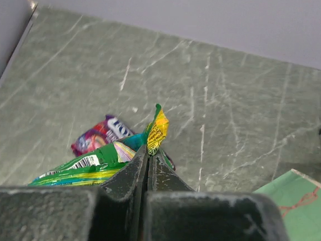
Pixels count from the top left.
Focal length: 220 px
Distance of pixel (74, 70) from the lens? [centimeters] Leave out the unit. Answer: 56.0
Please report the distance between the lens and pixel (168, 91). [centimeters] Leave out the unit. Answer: 58.2
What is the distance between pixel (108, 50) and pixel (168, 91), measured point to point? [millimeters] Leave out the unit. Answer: 202
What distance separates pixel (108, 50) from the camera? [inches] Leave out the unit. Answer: 23.7
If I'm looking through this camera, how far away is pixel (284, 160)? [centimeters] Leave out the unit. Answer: 56.0
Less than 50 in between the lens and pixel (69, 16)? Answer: yes
